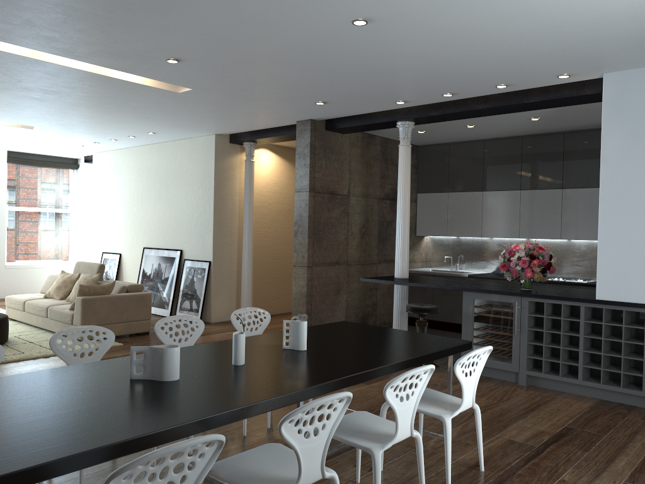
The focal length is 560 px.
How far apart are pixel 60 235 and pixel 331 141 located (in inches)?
297

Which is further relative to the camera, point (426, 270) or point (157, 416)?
point (426, 270)

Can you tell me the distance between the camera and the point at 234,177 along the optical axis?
9125mm

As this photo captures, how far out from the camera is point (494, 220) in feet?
28.1

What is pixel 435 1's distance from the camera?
11.8 ft

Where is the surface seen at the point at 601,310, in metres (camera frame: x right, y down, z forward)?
(2.70, 0.66, 5.41)

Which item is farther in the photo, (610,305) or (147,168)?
(147,168)

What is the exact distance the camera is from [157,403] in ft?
7.95

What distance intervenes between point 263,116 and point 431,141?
3.02 m

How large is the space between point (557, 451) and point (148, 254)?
25.7 ft

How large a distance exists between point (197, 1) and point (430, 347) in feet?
9.12

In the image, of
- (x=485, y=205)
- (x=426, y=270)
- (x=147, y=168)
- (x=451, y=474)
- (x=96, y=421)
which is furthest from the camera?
(x=147, y=168)

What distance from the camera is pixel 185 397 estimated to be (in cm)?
252

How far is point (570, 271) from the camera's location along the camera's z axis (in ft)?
26.9

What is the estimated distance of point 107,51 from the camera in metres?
4.79

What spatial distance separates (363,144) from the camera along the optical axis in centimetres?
833

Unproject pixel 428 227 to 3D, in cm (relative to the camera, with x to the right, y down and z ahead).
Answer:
(176, -24, 934)

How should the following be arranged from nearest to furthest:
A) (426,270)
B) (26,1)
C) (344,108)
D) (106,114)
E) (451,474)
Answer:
(451,474) → (26,1) → (344,108) → (106,114) → (426,270)

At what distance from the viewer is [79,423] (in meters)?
2.16

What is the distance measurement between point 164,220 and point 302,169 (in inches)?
132

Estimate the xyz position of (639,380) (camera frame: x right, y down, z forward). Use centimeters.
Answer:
(295, 129, 519)

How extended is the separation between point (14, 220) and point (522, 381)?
34.4ft

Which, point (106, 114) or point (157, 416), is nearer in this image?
point (157, 416)
